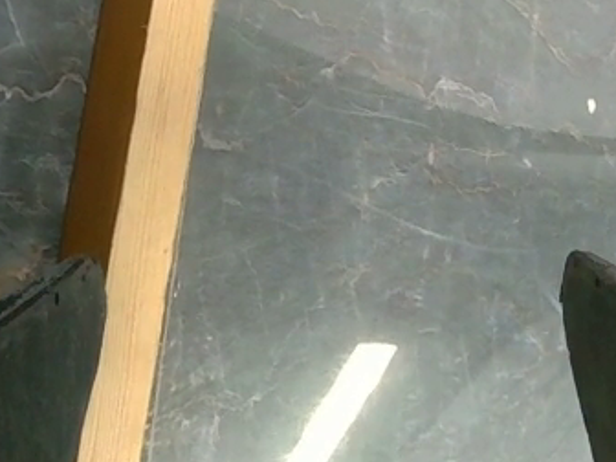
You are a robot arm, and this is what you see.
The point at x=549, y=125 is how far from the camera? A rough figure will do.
0.30 m.
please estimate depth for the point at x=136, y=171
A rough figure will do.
0.17 m.
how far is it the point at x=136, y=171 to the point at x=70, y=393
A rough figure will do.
0.05 m.
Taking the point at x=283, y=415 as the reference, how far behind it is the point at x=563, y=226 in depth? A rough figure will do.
0.10 m.
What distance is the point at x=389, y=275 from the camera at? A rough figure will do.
0.25 m.
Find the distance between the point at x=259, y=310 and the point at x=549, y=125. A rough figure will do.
0.16 m.
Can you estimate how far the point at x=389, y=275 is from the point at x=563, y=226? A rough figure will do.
0.11 m.
